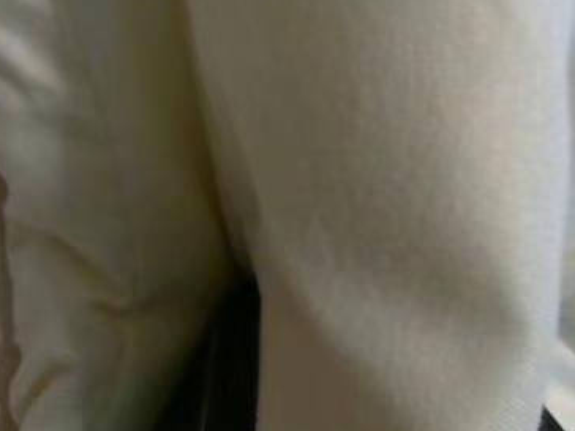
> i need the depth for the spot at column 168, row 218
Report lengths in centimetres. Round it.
8 centimetres from the camera.
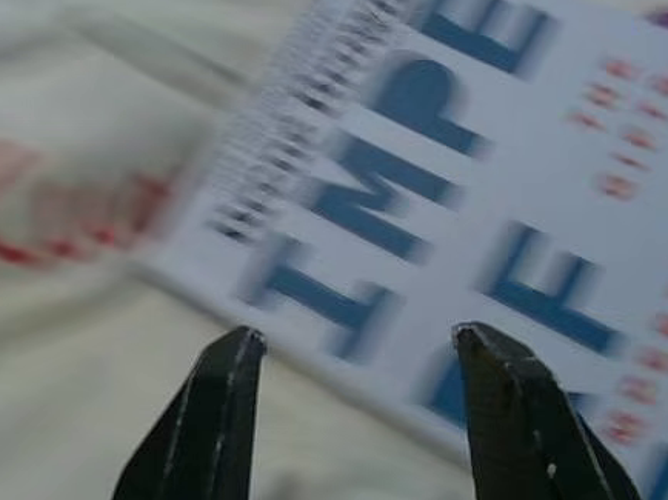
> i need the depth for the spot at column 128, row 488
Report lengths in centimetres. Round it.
7 centimetres from the camera.
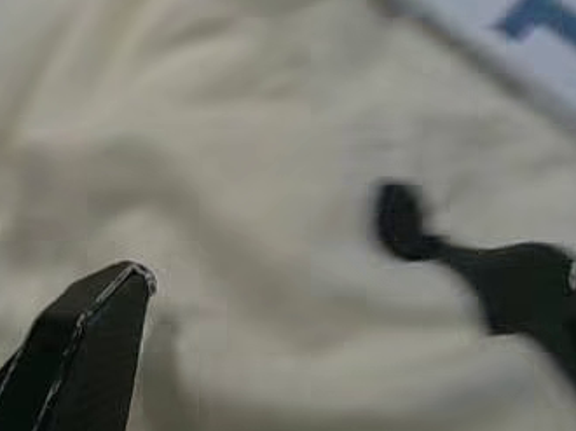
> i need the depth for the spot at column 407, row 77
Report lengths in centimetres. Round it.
18 centimetres from the camera.
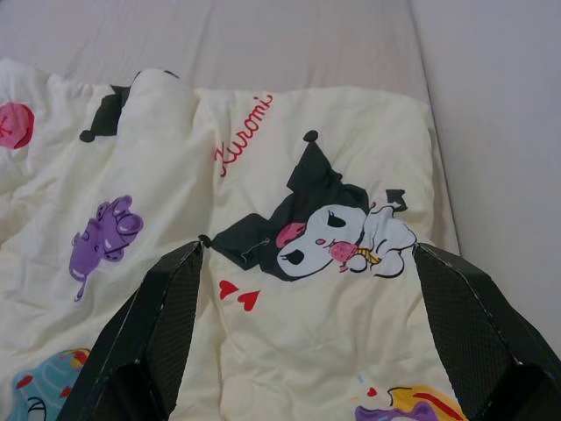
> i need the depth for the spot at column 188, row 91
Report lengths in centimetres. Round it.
51 centimetres from the camera.
